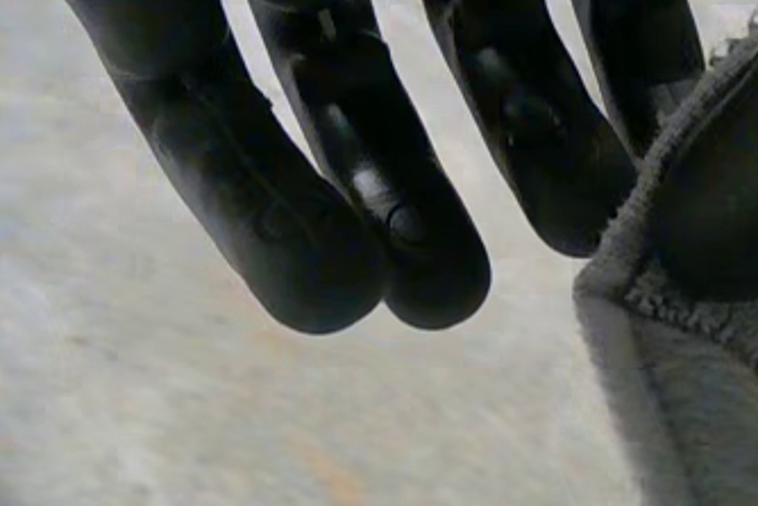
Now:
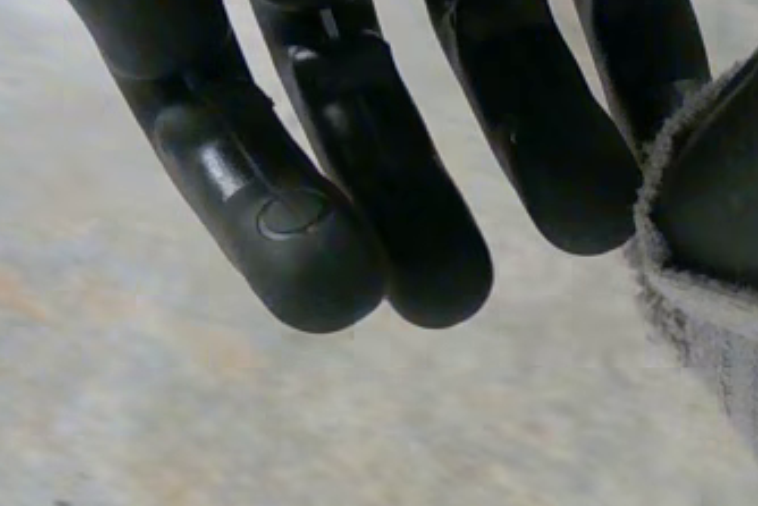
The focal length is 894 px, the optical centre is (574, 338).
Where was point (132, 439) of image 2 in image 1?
out of view
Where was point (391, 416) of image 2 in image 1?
out of view
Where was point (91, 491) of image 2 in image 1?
out of view
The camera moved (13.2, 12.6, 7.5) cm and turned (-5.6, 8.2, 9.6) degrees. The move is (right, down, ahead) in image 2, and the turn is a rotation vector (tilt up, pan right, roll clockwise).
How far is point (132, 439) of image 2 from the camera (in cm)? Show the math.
In image 1: out of view, so can't triangulate
Estimated depth ≈ 60.4 cm
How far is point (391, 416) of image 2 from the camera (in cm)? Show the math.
In image 1: out of view, so can't triangulate
Estimated depth ≈ 61.1 cm
